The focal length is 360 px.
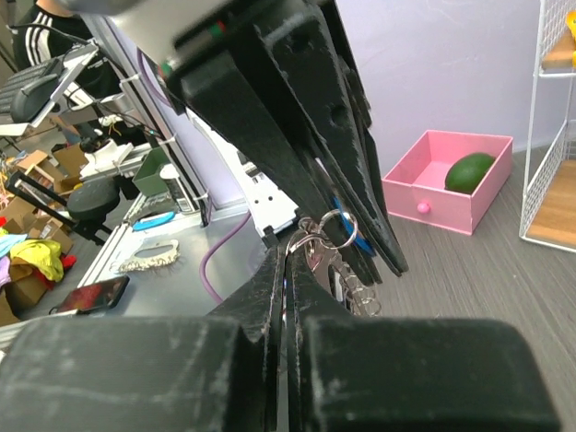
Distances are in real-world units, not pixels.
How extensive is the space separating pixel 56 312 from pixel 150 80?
1.638 feet

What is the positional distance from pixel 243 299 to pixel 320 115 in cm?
8.2

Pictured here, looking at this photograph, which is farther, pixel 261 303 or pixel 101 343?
pixel 261 303

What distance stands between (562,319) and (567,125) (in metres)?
0.323

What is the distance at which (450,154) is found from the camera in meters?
0.662

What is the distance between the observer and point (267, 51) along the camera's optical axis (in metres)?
0.126

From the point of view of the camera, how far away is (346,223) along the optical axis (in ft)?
0.529

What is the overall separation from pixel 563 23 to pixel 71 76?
0.682 meters

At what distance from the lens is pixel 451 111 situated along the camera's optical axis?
684mm

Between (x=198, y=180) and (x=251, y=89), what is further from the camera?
(x=198, y=180)

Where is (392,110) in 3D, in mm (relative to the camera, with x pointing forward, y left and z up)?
(694, -202, 205)

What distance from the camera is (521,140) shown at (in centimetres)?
68.7

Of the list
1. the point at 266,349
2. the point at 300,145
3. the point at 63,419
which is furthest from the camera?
the point at 300,145

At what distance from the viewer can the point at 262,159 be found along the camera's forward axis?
151 millimetres

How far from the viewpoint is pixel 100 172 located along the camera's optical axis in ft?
4.185

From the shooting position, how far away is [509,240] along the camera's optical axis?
20.17 inches

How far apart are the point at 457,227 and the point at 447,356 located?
0.581 m

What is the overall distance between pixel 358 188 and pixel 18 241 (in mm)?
2863

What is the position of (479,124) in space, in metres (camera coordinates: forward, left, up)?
(0.692, -0.373, 0.177)

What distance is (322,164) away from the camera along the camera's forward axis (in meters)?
0.160

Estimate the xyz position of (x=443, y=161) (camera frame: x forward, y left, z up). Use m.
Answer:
(0.683, -0.297, 0.104)

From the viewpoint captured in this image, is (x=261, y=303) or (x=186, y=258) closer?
(x=261, y=303)

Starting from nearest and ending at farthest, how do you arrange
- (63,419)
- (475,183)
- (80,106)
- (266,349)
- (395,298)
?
(63,419), (266,349), (395,298), (475,183), (80,106)
